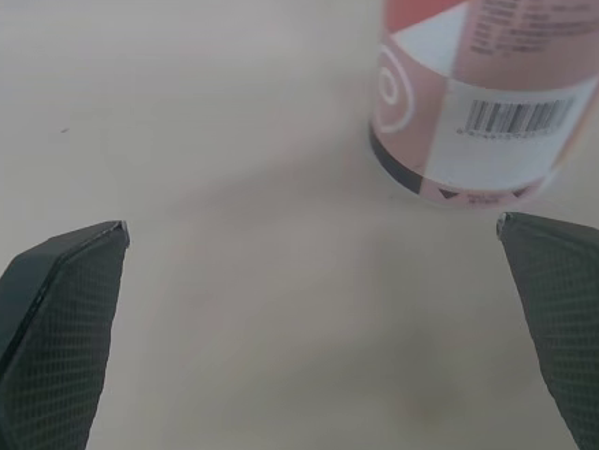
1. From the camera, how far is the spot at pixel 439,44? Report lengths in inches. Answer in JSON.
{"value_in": 5.2}
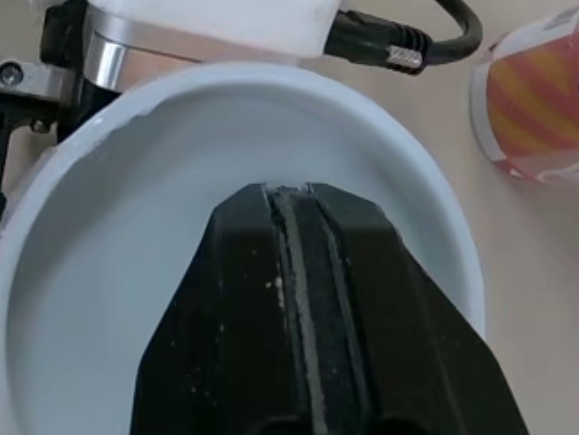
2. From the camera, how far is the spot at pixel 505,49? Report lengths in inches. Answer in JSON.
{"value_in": 10.5}
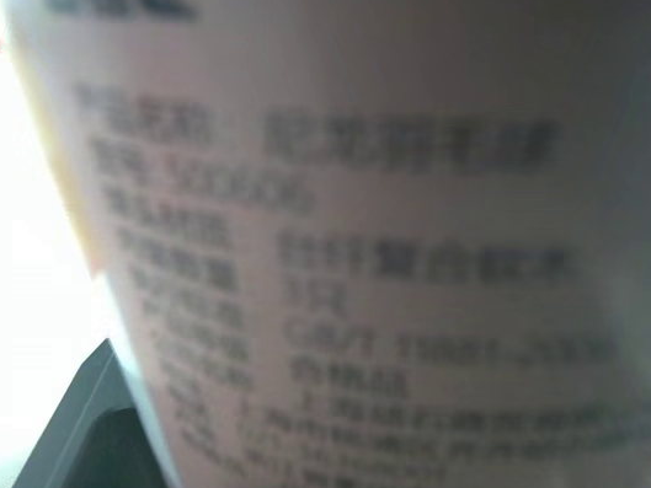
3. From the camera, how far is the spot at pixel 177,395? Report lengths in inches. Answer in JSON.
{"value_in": 2.3}
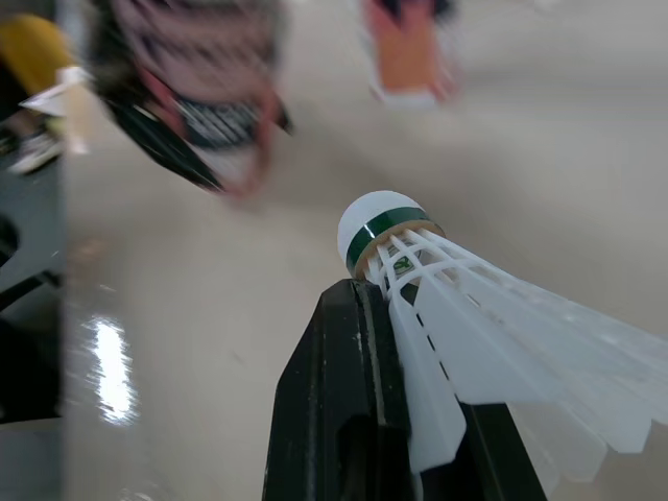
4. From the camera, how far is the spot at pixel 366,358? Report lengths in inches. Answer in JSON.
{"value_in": 2.5}
